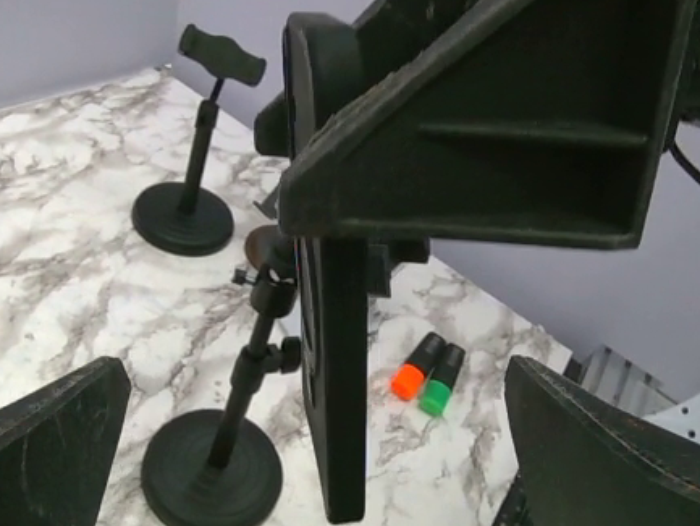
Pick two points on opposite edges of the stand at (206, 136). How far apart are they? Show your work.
Physical size ~ 22.8 cm
Edge pixels: (173, 253), (234, 42)
Size in the image = sqrt((234 - 173)**2 + (253 - 42)**2) = 220 px
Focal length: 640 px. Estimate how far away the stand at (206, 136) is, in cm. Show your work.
Distance from the camera = focal length * physical size / size in the image = 640 * 22.8 / 220 = 66.3 cm
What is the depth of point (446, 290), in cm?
80.2
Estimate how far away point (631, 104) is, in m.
0.136
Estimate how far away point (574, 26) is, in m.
0.132
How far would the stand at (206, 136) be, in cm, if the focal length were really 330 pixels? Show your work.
Distance from the camera = focal length * physical size / size in the image = 330 * 22.8 / 220 = 34.2 cm
